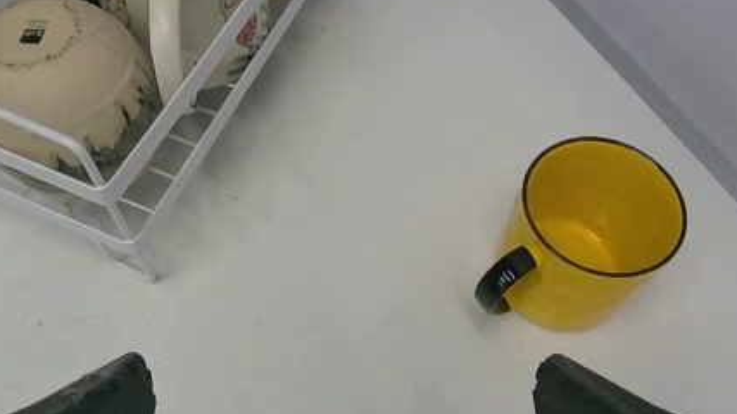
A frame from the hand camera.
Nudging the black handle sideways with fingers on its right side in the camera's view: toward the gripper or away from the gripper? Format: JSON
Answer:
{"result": "toward the gripper"}
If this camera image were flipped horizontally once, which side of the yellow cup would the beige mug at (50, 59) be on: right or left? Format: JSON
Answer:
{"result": "right"}
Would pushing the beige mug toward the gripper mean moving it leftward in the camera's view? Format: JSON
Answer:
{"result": "no"}
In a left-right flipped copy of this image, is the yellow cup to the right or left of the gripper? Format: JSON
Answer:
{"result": "left"}
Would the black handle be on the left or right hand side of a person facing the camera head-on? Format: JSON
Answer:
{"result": "left"}
